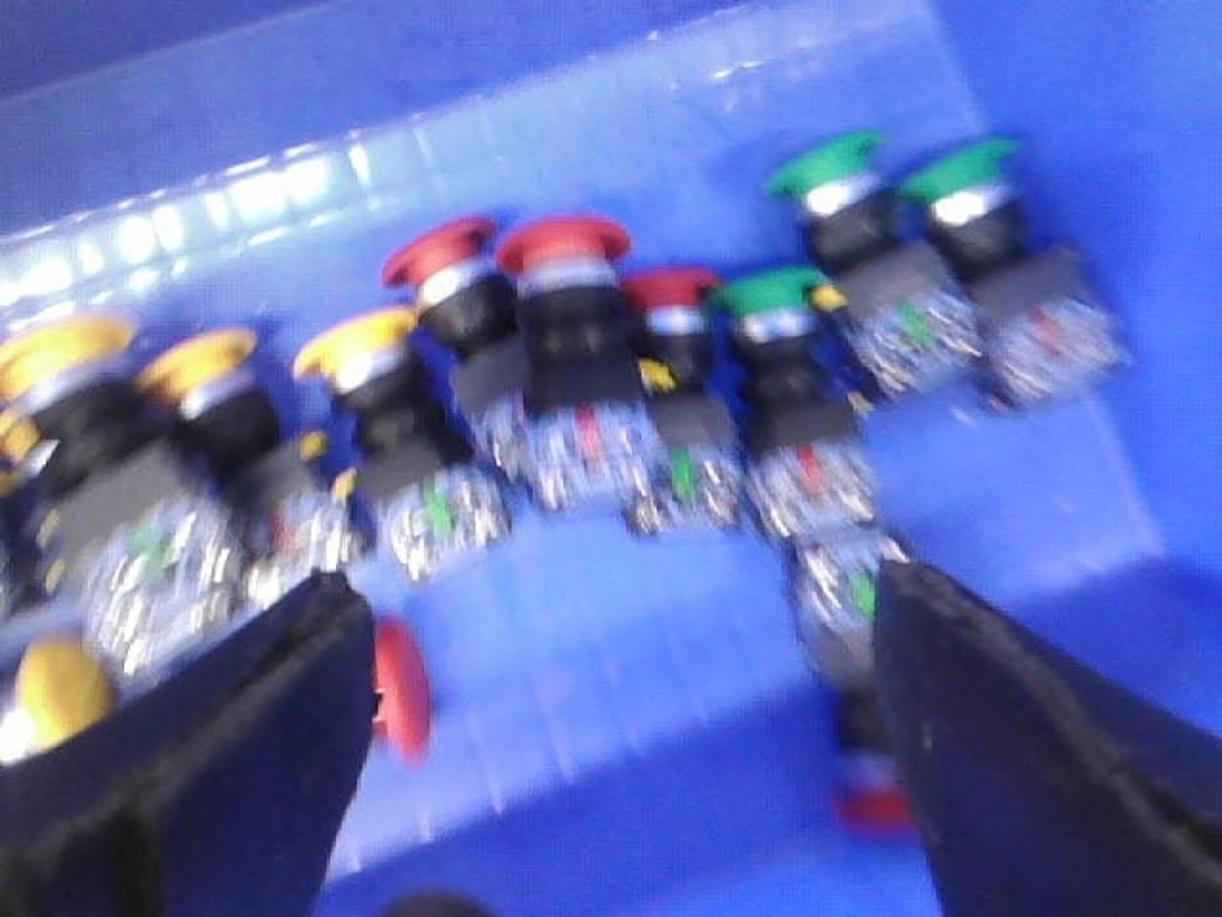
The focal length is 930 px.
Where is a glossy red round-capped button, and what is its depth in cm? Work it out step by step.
Position in the image: (455, 239)
Edges: (382, 280), (493, 221)
Size in pixels = √((493 - 382)² + (280 - 221)²) = 126 px
Real size ≈ 3.6 cm
Distance from the camera = focal length × real size / size in pixels = 930 × 3.6 / 126 = 26.6 cm
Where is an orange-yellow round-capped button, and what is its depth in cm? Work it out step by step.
Position in the image: (210, 354)
Edges: (186, 341), (209, 380)
Size in pixels = √((209 - 186)² + (380 - 341)²) = 45 px
Real size ≈ 1.2 cm
Distance from the camera = focal length × real size / size in pixels = 930 × 1.2 / 45 = 24.8 cm
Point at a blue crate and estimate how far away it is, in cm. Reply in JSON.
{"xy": [631, 763], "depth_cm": 28.2}
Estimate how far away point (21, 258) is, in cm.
28.8
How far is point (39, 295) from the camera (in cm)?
28.7
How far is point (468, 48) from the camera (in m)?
0.304
